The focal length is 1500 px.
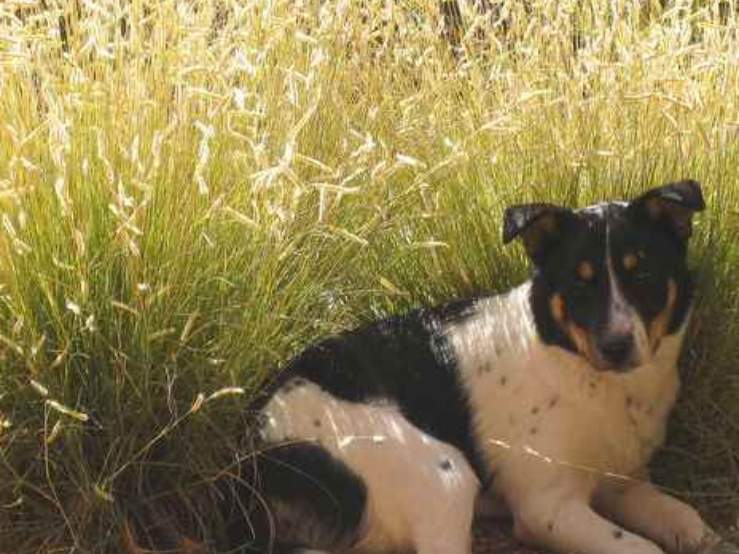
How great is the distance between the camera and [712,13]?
4.63 metres

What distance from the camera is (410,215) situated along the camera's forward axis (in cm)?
416

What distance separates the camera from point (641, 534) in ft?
12.6

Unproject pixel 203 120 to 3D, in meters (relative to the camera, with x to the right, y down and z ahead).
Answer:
(-0.41, -0.38, 3.66)

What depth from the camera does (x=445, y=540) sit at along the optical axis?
3.54 m

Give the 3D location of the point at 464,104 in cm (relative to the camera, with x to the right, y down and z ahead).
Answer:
(28, -50, 436)

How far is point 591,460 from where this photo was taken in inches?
151

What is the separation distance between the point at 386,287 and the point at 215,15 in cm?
95

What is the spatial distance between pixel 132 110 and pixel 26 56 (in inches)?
14.3

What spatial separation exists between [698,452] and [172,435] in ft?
4.77

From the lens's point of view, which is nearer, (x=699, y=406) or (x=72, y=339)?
(x=72, y=339)

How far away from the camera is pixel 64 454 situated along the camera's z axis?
11.3ft

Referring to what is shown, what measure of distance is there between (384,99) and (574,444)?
3.63 feet

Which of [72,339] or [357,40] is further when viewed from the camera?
[357,40]

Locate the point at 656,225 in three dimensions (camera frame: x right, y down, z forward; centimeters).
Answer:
(71, -13, 370)

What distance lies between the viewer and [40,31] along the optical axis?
3.50 m

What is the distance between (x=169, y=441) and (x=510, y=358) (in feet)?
3.01

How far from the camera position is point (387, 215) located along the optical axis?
4066 millimetres

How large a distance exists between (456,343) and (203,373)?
0.71m

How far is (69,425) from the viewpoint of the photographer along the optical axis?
3.32 m
